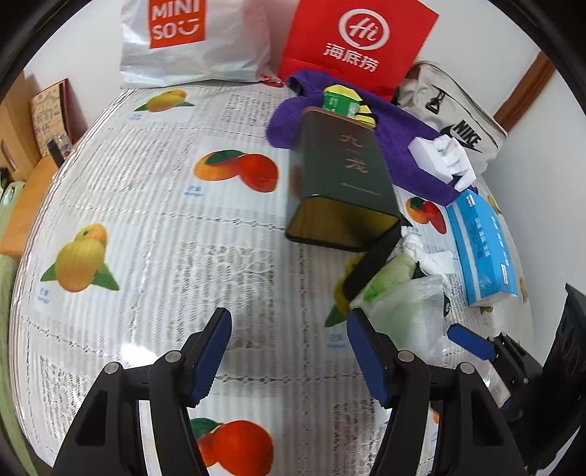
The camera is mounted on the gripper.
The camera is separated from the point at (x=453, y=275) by 234 mm.
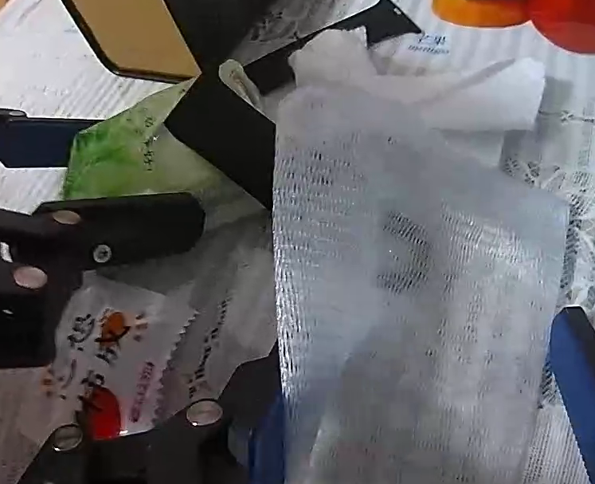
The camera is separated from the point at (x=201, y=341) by 145 mm.
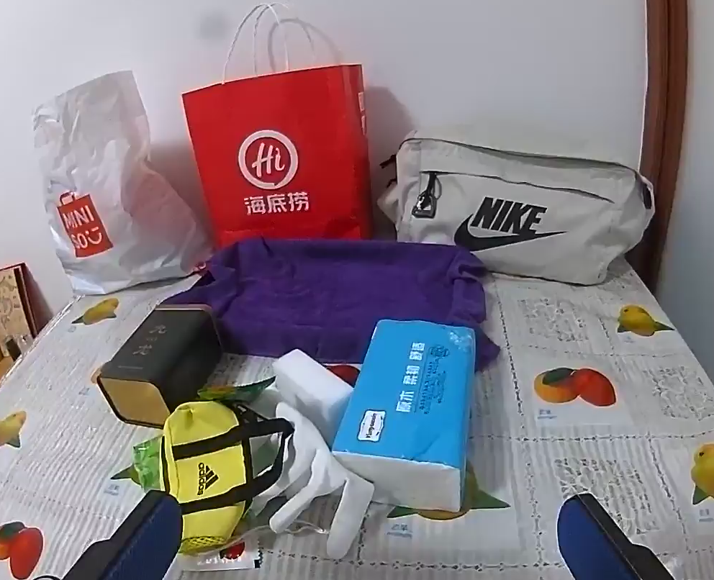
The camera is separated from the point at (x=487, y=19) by 576 mm.
